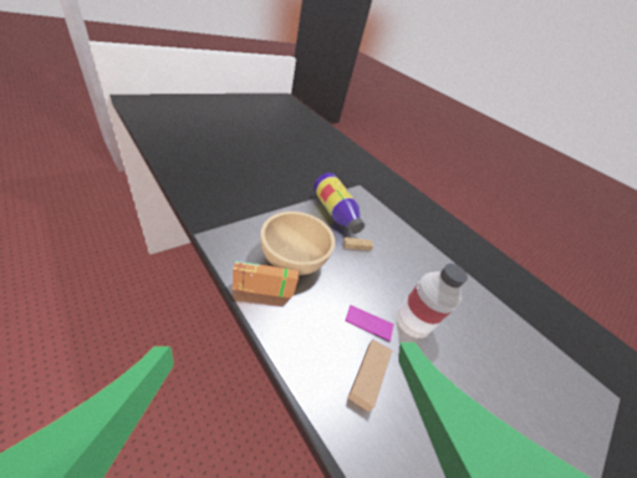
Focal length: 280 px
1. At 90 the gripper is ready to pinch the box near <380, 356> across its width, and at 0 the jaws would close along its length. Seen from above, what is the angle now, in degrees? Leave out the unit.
61
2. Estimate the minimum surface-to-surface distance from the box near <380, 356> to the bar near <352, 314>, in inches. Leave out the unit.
0.7
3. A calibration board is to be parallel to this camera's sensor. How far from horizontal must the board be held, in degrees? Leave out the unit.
47
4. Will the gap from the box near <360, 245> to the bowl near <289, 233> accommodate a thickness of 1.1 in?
Yes.
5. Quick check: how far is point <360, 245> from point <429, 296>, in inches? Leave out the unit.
7.0
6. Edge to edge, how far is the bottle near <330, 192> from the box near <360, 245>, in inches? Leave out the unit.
0.4
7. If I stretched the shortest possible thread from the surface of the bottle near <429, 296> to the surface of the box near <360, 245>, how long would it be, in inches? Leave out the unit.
4.7
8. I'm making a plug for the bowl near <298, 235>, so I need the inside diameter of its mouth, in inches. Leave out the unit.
4.1
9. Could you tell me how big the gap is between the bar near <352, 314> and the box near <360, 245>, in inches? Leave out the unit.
4.7
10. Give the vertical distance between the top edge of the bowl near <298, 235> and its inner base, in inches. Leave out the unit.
2.0
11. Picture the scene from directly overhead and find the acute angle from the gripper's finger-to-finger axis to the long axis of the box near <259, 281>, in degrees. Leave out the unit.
2
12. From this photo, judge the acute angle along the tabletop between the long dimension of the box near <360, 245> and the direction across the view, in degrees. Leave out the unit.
6
